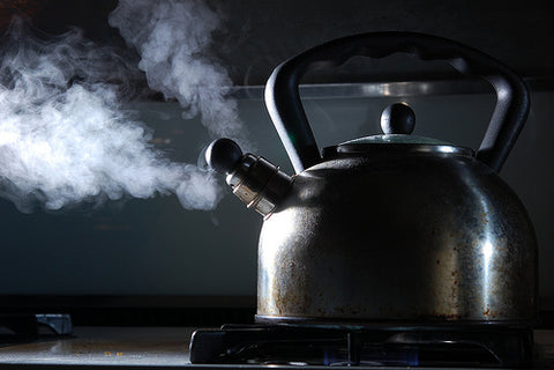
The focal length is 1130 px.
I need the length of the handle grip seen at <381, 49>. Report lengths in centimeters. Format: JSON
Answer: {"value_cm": 19.6}
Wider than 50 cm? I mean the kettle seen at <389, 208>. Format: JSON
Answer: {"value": false}
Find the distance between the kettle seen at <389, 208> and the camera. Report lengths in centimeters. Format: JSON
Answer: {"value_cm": 77.2}
